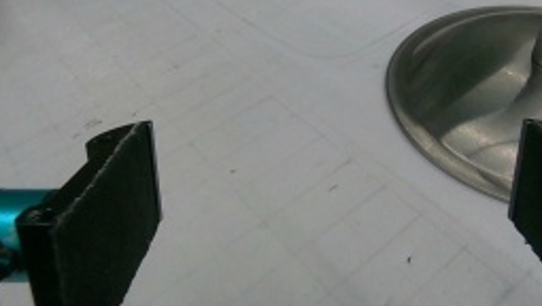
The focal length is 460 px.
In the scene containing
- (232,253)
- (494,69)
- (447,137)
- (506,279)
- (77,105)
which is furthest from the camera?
(77,105)

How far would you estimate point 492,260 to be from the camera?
16.1 centimetres

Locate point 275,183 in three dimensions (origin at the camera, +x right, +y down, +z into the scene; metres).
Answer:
(0.002, 0.013, 0.197)

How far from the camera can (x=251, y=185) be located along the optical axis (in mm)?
197

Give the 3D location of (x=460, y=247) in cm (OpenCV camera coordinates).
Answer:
(6.8, 3.4, 16.6)

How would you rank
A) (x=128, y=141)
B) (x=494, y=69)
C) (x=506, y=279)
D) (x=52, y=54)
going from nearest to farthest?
(x=128, y=141) → (x=506, y=279) → (x=494, y=69) → (x=52, y=54)

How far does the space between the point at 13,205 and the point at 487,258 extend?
14.9cm

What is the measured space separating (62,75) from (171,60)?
0.210ft

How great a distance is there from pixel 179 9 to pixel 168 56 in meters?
0.05

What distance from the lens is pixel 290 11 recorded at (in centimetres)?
28.9

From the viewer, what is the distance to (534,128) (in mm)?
92

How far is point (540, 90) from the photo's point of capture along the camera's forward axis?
0.20 metres

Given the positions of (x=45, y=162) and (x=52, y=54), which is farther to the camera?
(x=52, y=54)

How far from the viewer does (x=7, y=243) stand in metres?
0.07

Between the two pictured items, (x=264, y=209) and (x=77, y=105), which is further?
(x=77, y=105)

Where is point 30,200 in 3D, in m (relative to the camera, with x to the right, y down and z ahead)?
(-0.039, 0.008, 0.076)

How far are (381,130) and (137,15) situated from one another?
19.0cm

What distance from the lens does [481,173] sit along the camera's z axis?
0.18 m

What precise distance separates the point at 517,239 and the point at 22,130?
23.3cm

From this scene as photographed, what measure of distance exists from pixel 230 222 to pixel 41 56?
0.18 meters

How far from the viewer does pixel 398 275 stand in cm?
16.2

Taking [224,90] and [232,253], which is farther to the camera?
[224,90]

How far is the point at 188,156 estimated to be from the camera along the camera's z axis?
0.702 feet
